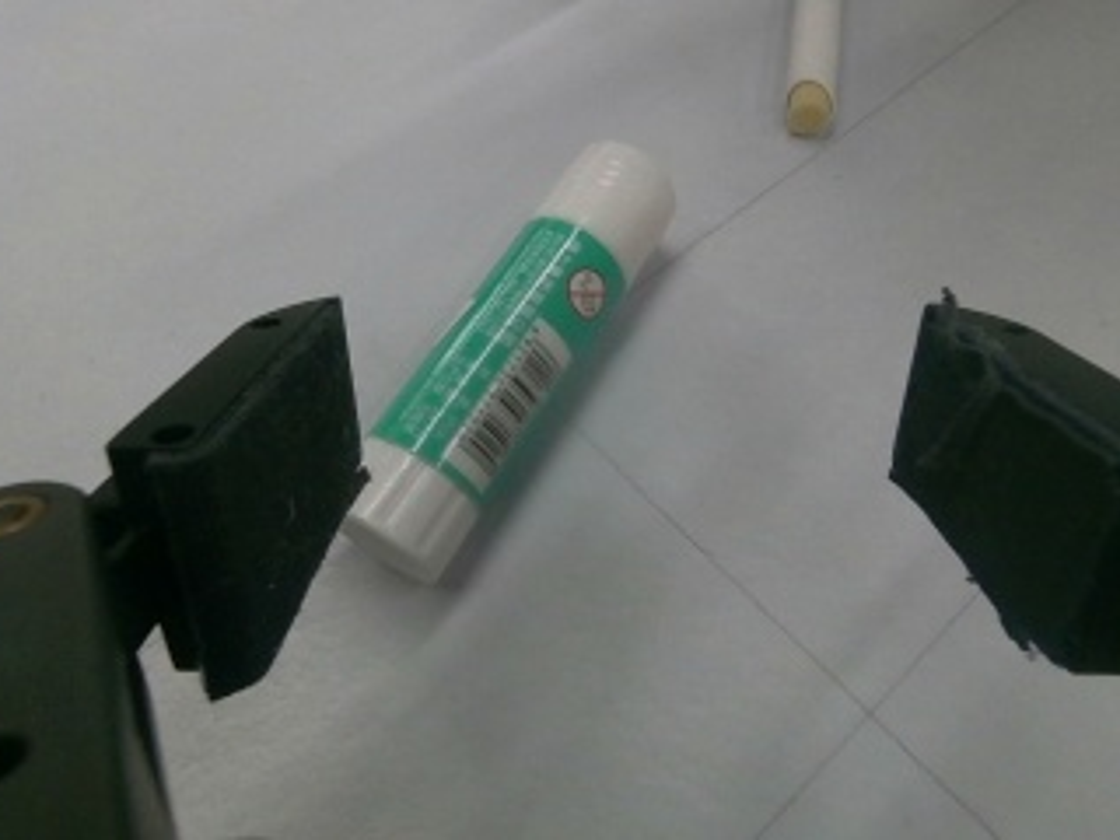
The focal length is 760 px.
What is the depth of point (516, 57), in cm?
21.8
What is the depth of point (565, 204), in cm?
15.4
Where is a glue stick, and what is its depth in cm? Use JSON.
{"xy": [449, 428], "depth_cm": 13.0}
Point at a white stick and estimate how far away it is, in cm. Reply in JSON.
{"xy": [806, 89], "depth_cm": 18.8}
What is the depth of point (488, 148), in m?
0.200
